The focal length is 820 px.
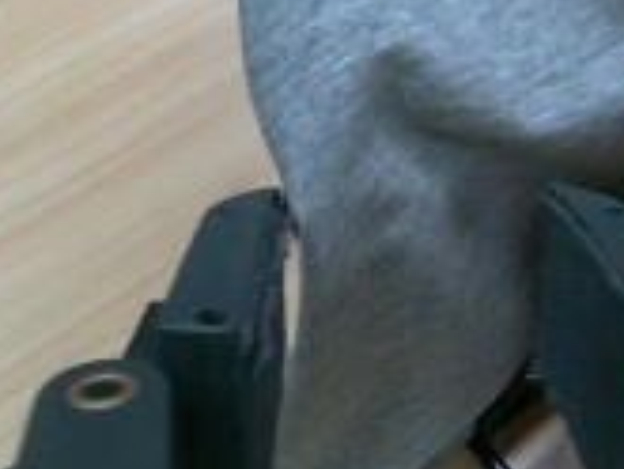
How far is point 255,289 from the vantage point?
8.4 cm

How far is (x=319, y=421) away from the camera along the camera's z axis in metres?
0.156

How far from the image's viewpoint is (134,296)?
10.02 inches

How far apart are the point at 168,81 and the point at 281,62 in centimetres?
18.6

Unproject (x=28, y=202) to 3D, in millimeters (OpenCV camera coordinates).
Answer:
(-95, -11, 278)

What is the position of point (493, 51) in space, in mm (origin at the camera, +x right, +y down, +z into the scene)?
(29, -29, 128)

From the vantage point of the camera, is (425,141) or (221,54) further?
(221,54)

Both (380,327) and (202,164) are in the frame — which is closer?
(380,327)

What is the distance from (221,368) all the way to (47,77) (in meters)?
0.259

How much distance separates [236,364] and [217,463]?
0.035 feet

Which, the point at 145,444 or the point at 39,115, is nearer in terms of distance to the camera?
the point at 145,444

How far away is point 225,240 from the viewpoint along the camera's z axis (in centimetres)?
9.3

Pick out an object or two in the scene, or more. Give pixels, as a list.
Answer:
- grey hat (474, 39)

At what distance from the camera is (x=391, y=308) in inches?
5.51

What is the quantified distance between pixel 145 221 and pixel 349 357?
141 mm

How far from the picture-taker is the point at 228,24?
1.027ft

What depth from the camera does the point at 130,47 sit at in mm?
311

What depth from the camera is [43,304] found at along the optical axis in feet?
0.840
